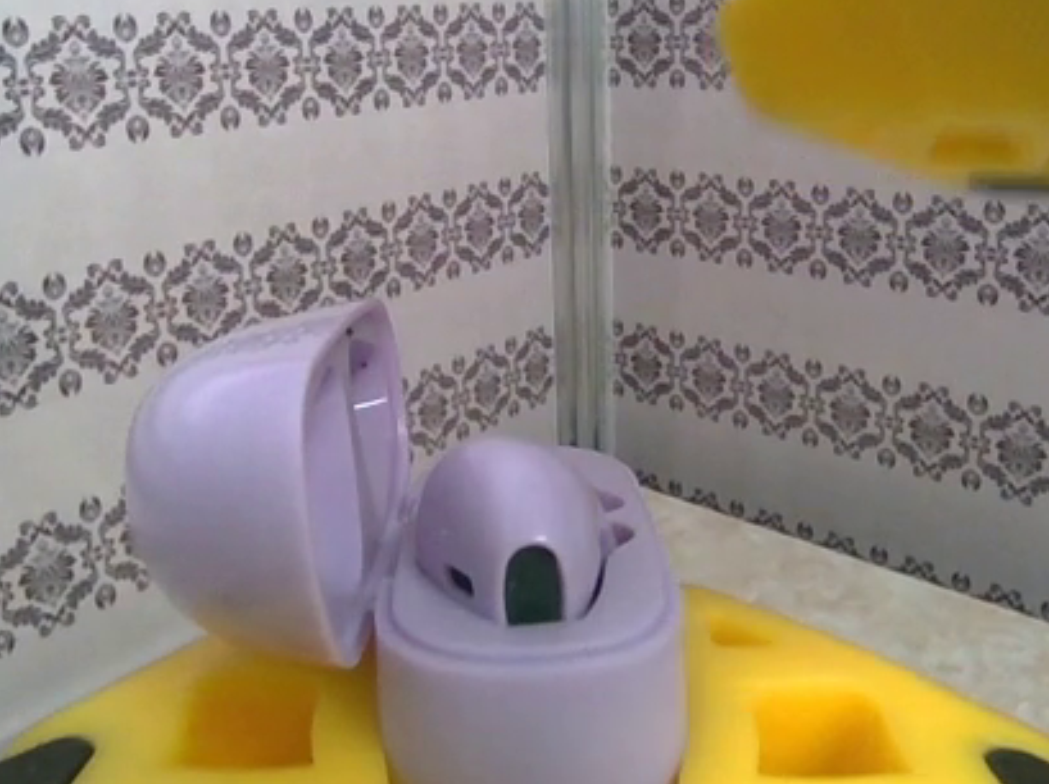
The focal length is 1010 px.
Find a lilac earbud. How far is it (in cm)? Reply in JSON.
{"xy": [509, 518], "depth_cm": 6.4}
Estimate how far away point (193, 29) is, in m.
0.58
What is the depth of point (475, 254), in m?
0.79
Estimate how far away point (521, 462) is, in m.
0.07
